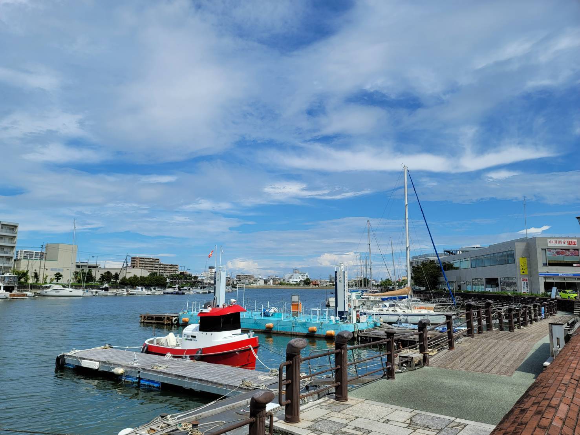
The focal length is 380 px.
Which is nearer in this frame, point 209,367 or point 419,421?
point 419,421

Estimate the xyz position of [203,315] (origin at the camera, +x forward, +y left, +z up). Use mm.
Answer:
(20781, 4695, -5322)

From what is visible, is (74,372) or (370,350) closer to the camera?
(74,372)

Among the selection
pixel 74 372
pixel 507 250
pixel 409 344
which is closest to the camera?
pixel 74 372

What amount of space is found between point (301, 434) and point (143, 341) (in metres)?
32.1

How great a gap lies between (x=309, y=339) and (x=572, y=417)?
1229 inches

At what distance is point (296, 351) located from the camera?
630 centimetres

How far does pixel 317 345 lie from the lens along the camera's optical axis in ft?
99.2

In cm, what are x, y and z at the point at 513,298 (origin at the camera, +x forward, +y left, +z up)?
(4625, -2695, -981)

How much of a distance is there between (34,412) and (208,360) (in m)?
7.63

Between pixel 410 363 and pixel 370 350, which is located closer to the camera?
pixel 410 363

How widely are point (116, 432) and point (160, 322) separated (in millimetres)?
37263

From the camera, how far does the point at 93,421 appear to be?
13.8 m

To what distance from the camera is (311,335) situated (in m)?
33.3

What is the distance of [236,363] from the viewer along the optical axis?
2022cm

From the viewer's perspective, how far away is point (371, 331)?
30.4 meters

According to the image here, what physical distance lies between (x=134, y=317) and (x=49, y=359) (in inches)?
1304

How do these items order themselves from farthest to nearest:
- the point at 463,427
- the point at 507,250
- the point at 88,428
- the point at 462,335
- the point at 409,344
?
1. the point at 507,250
2. the point at 409,344
3. the point at 462,335
4. the point at 88,428
5. the point at 463,427

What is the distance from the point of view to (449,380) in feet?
29.9

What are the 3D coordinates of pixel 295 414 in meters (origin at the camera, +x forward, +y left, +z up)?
(6.19, -0.09, -3.18)

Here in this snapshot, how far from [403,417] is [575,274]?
5975 centimetres

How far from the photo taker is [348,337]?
7.26 m

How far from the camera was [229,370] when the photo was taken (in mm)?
16781
